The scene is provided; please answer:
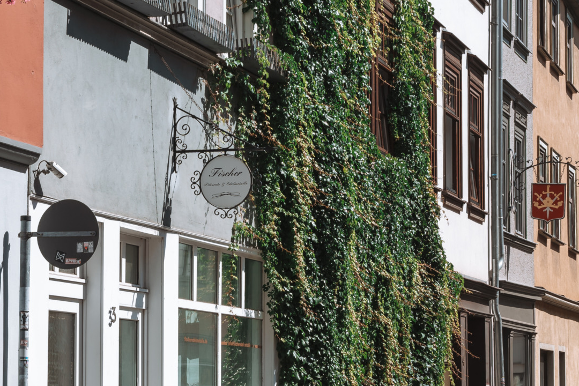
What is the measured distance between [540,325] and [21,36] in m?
17.2

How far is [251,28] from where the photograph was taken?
12.7m

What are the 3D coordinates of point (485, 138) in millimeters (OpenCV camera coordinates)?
(3078, -850, 21668)

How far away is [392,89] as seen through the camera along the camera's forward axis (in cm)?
1690

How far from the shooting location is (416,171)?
17.1 m

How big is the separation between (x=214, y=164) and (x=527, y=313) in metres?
13.2

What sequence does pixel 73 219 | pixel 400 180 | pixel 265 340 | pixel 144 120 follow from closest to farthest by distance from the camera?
pixel 73 219
pixel 144 120
pixel 265 340
pixel 400 180

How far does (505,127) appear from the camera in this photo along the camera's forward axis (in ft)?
75.9

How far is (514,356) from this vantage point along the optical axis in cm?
2248

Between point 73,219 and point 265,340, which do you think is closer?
point 73,219

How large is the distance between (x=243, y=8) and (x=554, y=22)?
1653 centimetres

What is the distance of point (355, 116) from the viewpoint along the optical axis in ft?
47.9

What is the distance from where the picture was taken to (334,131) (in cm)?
1389

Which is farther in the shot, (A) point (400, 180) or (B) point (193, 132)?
(A) point (400, 180)

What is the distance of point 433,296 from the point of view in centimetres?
1753

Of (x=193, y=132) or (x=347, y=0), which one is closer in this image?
(x=193, y=132)

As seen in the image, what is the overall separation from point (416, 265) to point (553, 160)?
35.9 feet

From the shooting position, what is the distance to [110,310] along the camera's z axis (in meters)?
10.1

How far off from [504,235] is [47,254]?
14334 millimetres

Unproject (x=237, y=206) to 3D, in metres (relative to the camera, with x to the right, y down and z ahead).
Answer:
(-0.43, 0.11, 11.34)

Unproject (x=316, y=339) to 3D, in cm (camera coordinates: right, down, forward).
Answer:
(26, 141, 1326)

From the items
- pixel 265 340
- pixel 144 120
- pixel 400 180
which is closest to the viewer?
pixel 144 120

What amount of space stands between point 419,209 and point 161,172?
6743mm
